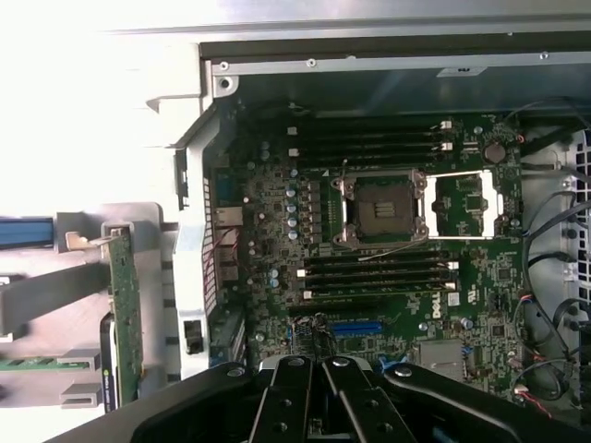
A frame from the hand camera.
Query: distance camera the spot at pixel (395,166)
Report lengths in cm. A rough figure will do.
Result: 36 cm
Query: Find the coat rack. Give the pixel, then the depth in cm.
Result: Can't see any coat rack
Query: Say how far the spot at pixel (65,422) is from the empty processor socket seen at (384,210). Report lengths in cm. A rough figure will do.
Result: 40 cm
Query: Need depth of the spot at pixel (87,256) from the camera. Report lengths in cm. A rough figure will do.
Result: 37 cm
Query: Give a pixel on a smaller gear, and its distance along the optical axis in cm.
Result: Smaller gear not visible
